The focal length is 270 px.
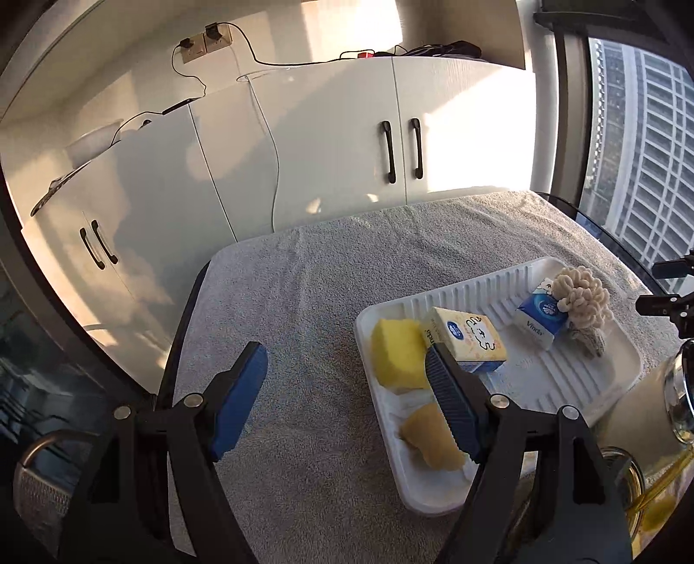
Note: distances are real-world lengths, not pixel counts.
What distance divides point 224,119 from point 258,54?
456mm

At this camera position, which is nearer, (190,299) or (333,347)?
(333,347)

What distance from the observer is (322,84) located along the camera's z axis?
0.387m

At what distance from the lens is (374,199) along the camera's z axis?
549 millimetres

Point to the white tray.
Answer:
(620,382)

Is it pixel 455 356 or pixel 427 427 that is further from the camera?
pixel 455 356

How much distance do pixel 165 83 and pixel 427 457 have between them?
1084 mm

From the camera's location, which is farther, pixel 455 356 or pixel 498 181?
pixel 498 181

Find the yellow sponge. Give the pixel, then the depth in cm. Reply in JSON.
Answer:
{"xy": [397, 353], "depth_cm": 19.6}

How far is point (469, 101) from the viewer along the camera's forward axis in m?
0.433

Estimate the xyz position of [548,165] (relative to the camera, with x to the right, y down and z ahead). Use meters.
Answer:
(0.560, -0.306, 0.528)

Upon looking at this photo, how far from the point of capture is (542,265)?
270 mm

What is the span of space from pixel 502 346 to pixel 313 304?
216 millimetres

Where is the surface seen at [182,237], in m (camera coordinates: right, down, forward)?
(-0.363, -0.089, 0.519)

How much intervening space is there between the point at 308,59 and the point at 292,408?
90.5 cm

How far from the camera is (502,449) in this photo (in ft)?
0.166

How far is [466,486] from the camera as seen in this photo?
138 mm

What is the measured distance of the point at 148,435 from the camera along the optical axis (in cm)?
5.4

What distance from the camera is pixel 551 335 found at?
0.197 metres
